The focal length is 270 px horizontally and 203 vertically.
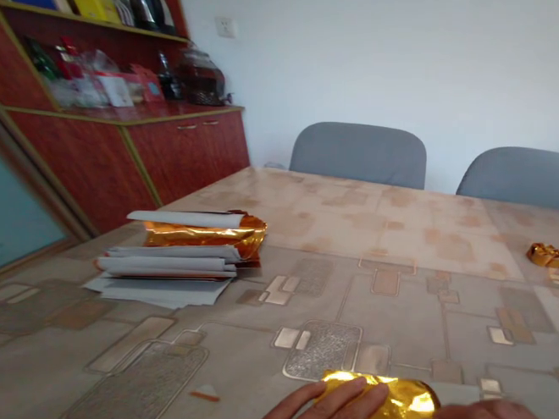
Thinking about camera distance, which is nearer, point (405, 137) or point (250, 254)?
point (250, 254)

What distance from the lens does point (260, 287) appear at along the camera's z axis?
360mm

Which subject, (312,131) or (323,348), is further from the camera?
(312,131)

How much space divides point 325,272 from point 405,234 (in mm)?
192

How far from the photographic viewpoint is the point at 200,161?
161.2cm

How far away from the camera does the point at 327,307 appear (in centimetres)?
31.3

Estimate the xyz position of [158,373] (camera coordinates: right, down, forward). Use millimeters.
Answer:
(-102, 194, 271)

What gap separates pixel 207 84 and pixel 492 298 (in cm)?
178.5

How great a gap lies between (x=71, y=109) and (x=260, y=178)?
89.4 cm

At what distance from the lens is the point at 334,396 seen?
0.653 feet

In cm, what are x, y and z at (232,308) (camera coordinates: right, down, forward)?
(-5.1, 15.1, 33.2)

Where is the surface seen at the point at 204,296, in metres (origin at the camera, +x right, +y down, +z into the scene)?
(-0.082, 0.137, 0.353)

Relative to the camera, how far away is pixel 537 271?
0.32m

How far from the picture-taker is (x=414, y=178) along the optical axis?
0.73 m

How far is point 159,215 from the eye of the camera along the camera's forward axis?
425 mm

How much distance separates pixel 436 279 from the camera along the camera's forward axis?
330mm

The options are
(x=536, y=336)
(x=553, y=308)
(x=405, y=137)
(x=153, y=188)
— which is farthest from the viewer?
(x=153, y=188)

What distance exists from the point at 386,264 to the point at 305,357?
0.20 meters

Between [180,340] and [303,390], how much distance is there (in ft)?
0.47

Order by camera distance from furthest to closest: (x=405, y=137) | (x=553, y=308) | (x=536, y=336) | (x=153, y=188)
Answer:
1. (x=153, y=188)
2. (x=405, y=137)
3. (x=553, y=308)
4. (x=536, y=336)

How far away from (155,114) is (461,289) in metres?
1.74

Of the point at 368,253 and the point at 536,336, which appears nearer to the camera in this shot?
the point at 536,336

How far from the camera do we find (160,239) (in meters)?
0.45
